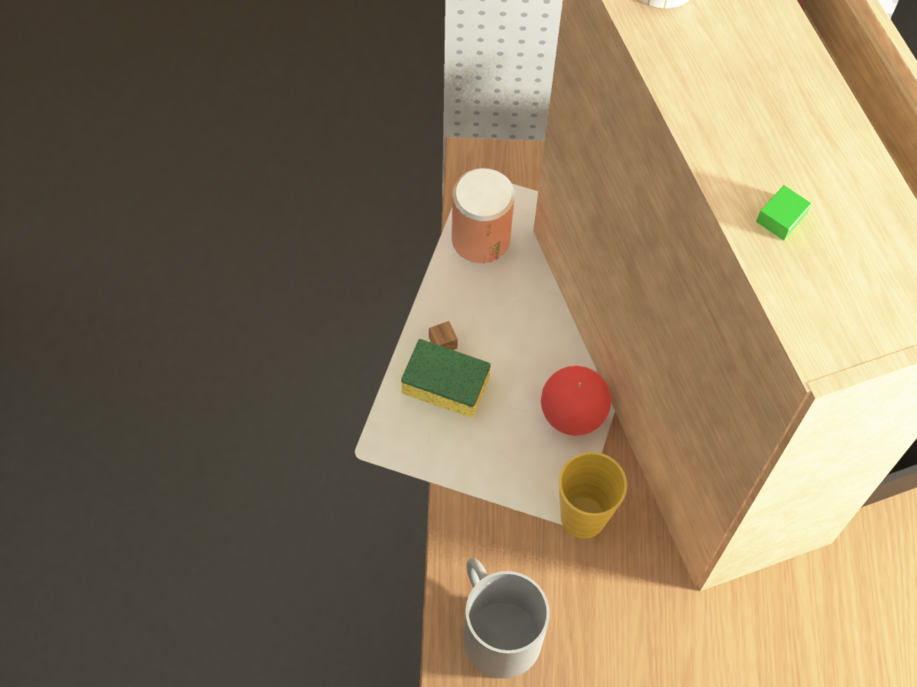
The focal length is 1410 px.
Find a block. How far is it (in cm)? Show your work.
Position in the image: (783, 212)
Endpoints: (770, 231), (796, 193)
Span in pixels = √((796 − 770)² + (231 − 193)²) = 46 px
Real span ≈ 3.9 cm
Distance from the camera = focal length × real span ÷ span in pixels = 1410 × 3.9 ÷ 46 = 119.5 cm
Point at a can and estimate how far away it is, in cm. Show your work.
Position in the image: (482, 215)
Endpoints: (452, 215), (512, 216)
Span in pixels = √((512 − 452)² + (216 − 215)²) = 60 px
Real span ≈ 7.1 cm
Distance from the camera = focal length × real span ÷ span in pixels = 1410 × 7.1 ÷ 60 = 166.8 cm
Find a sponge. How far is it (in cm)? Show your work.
Position in the image: (445, 378)
Endpoints: (407, 364), (483, 391)
Span in pixels = √((483 − 407)² + (391 − 364)²) = 81 px
Real span ≈ 9.5 cm
Distance from the camera = focal length × real span ÷ span in pixels = 1410 × 9.5 ÷ 81 = 165.4 cm
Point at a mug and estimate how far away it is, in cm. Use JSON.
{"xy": [503, 621], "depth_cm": 155.7}
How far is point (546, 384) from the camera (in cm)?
163.2
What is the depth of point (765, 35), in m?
1.270
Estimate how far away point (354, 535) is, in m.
2.362
